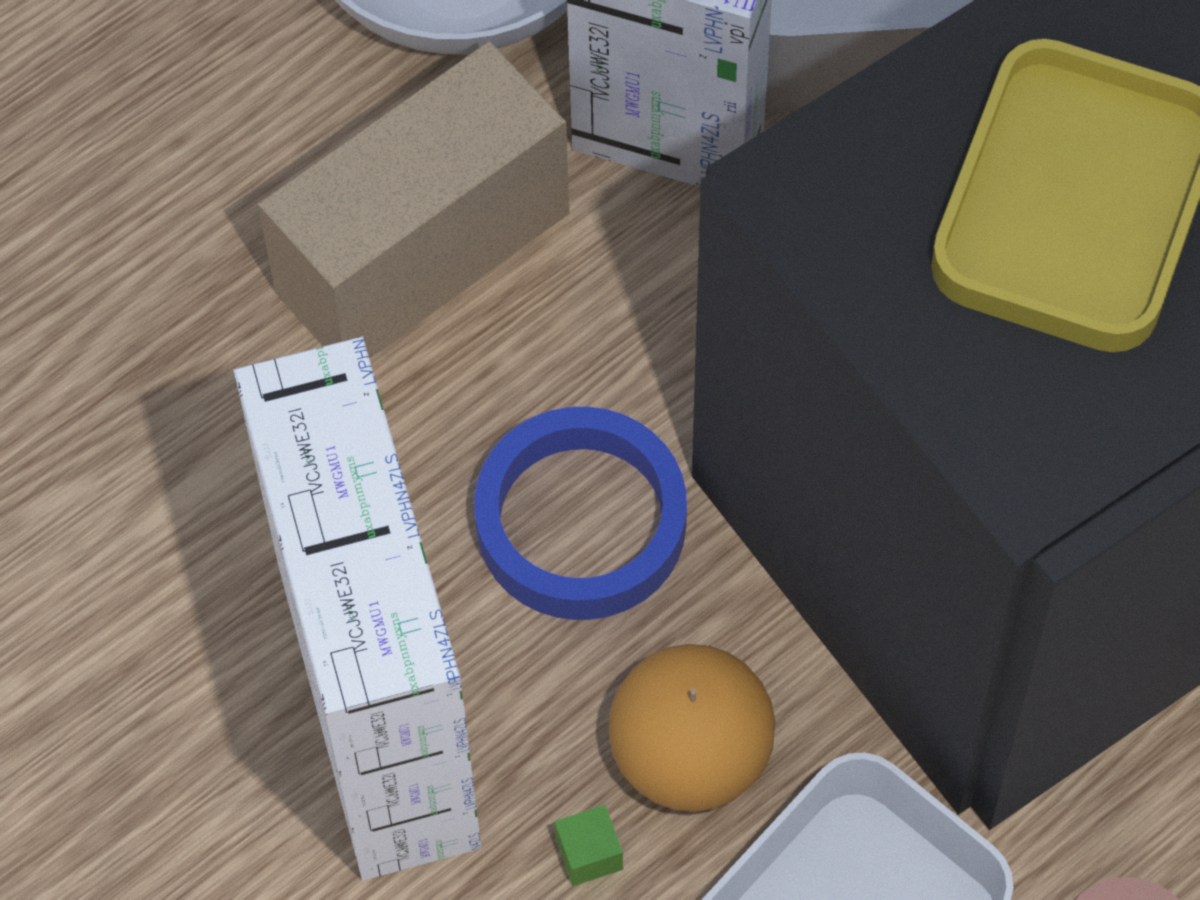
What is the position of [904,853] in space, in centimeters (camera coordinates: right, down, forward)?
(13.6, 18.0, 162.3)

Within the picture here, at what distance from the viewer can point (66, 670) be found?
166.8cm

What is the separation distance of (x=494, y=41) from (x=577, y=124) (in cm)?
5.7

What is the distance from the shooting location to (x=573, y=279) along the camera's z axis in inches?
68.94

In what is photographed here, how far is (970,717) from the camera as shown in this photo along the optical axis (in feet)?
5.036

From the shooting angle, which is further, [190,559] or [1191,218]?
[190,559]

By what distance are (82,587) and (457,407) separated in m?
0.196

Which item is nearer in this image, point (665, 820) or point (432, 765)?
point (432, 765)

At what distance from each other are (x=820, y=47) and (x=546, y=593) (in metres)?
0.300

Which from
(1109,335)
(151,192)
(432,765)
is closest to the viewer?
(1109,335)

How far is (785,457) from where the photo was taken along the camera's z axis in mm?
1558

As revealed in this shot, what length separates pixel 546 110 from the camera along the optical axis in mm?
1686

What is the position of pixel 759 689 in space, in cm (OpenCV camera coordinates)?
(7.0, 10.6, 160.4)

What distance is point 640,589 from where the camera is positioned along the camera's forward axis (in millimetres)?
1665

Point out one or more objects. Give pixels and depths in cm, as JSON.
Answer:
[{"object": "block", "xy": [589, 845], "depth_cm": 160.5}]

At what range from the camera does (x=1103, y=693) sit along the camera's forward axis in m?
1.555

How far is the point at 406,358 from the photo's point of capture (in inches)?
68.26

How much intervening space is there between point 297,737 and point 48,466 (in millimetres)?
183
